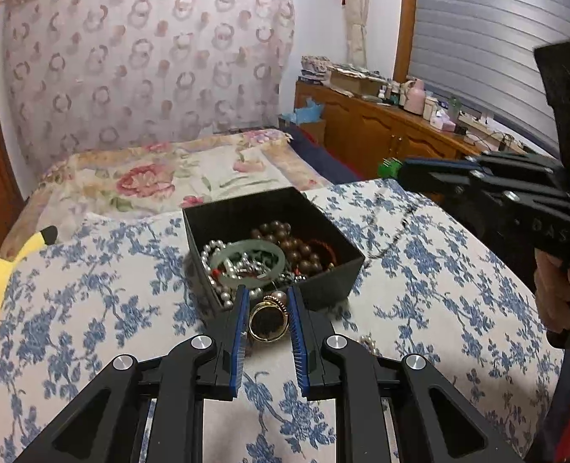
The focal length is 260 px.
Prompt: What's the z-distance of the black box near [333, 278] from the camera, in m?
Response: It's 0.207 metres away.

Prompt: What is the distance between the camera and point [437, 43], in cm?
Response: Depth: 123.8 centimetres.

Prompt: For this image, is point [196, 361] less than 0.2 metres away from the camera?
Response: yes

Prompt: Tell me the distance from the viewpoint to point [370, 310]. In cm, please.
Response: 23.9 centimetres from the camera.

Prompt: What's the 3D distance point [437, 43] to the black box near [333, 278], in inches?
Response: I'd say 79.8 inches.

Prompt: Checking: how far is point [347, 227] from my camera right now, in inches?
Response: It's 13.5 inches away.

